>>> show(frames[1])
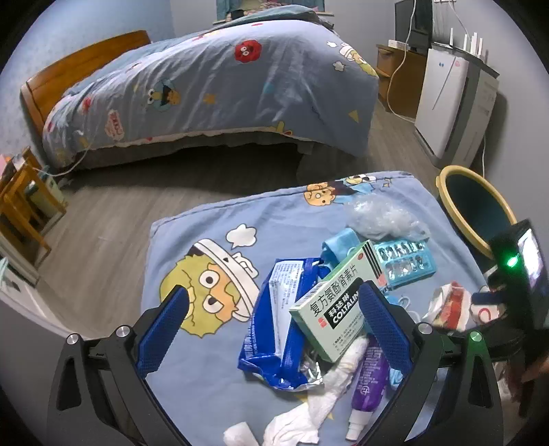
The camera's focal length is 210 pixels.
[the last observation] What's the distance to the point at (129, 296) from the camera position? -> Approximately 48.7 cm.
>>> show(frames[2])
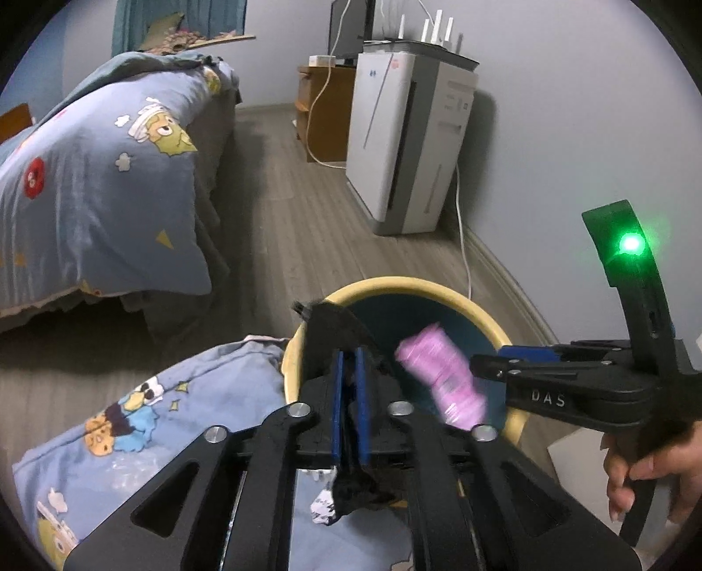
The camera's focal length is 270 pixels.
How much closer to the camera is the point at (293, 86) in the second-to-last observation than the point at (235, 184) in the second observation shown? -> 55.5 cm.
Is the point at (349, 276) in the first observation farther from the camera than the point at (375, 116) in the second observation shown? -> Nope.
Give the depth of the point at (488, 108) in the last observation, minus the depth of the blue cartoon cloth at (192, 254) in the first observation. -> 27.6 cm.
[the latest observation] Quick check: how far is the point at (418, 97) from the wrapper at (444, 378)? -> Approximately 63.8 cm.
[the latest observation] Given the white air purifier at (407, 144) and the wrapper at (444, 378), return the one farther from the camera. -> The white air purifier.
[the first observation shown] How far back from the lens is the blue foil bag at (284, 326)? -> Approximately 18.8 cm.
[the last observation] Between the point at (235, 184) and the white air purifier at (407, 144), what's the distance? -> Approximately 74.5 cm.
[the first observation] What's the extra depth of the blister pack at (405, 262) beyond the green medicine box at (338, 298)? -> Approximately 6.5 cm.
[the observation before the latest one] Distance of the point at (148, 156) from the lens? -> Approximately 78.8 cm.
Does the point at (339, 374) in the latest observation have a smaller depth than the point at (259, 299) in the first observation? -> Yep.
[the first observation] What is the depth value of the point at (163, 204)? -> Approximately 70.5 cm.
